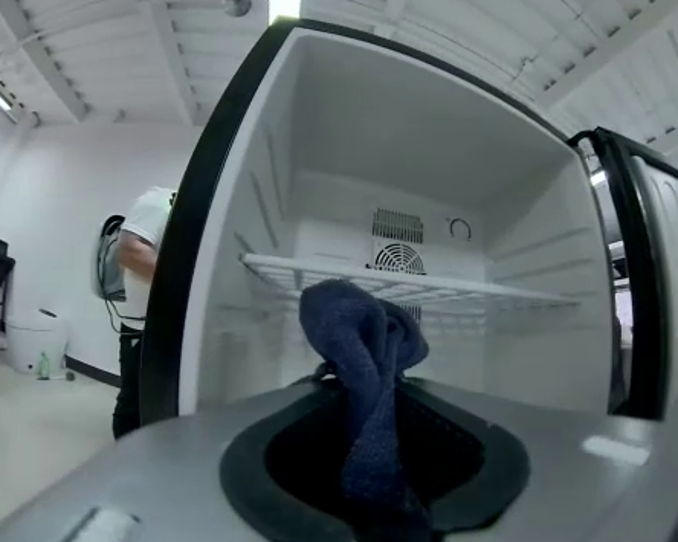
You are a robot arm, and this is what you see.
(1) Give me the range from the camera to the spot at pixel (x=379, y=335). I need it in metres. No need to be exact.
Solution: 0.10 m
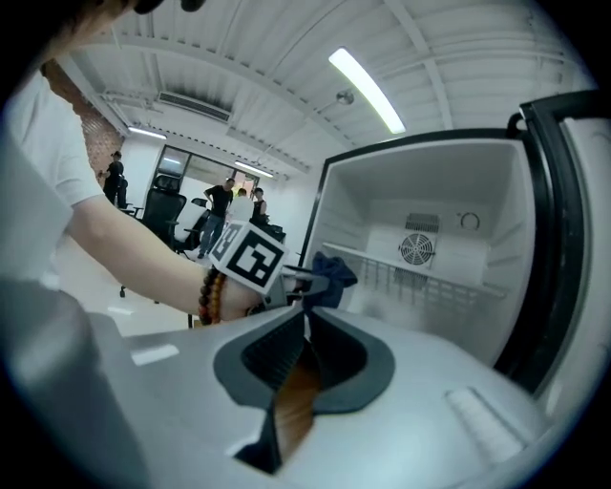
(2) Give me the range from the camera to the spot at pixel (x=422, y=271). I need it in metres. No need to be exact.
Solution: 0.18 m
